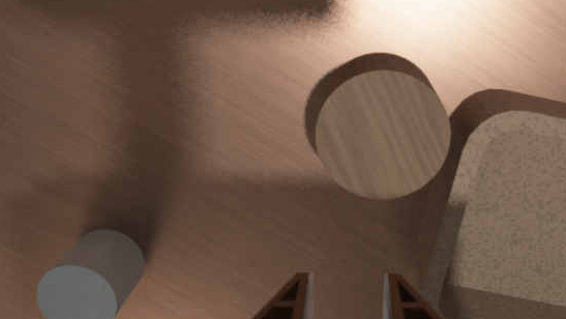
For the fingertips, which is closer: the cylinder located at (x=382, y=127) or the cap located at (x=91, y=282)? Return JSON.
=> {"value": "cylinder"}
For point (x=290, y=106), what's the left/right correction for the gripper? I need it in cm. A rough figure will do. Return JSON. Use signs: + is right.
=> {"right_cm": -2}
Please say distance from gripper finger tip until point (x=346, y=31). I need it in cm. A rough figure will do. Return JSON.
=> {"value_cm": 9}
I'm the arm. In my wrist camera, how far is point (x=290, y=106) above or below where I'm pointing? I need it in cm. A rough figure will do. Return JSON. Count up as positive.
=> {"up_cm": 2}
camera to point (x=290, y=106) distance pls
I need it in cm. A rough figure will do. Return JSON.
=> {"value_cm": 19}
